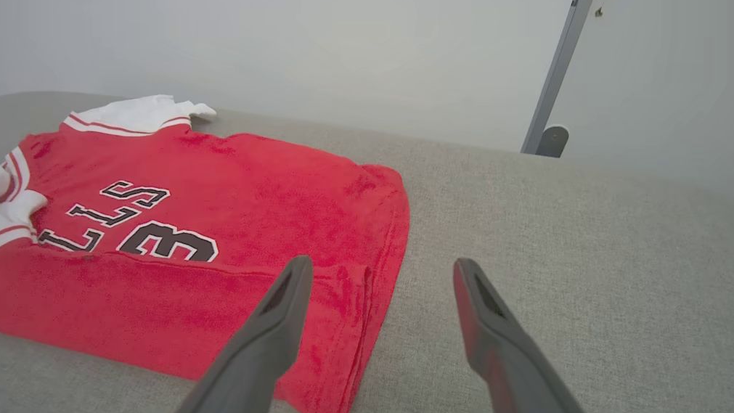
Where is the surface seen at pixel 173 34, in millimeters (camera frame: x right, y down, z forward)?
(-327, -291, 602)

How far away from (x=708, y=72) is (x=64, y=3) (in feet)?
3.527

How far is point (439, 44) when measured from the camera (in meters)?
0.510

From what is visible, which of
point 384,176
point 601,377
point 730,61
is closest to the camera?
point 601,377

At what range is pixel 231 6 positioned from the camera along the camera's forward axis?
1.787 ft

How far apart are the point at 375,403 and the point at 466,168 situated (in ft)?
0.810

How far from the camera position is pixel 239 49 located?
0.594m

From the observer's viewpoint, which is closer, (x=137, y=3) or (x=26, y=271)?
(x=26, y=271)

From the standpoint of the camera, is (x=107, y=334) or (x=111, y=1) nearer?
(x=107, y=334)

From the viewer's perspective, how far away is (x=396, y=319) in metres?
0.253

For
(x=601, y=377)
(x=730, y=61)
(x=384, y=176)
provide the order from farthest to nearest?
(x=730, y=61) → (x=384, y=176) → (x=601, y=377)

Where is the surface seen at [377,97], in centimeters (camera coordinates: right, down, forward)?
(1.8, -18.1, 59.4)

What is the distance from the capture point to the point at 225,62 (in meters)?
0.616

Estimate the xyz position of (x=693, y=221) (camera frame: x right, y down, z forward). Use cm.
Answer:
(31.3, 1.5, 32.4)

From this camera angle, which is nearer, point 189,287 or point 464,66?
point 189,287

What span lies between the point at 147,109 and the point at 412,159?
1.082ft

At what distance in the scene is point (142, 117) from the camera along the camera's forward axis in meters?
0.427

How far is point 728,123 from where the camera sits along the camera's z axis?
0.558 metres

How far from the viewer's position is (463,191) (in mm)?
345

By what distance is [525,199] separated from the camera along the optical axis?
1.115ft

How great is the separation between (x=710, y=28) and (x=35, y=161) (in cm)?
88.6

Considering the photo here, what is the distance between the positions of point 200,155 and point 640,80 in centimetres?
66.2

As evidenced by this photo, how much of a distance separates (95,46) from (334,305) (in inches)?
28.71
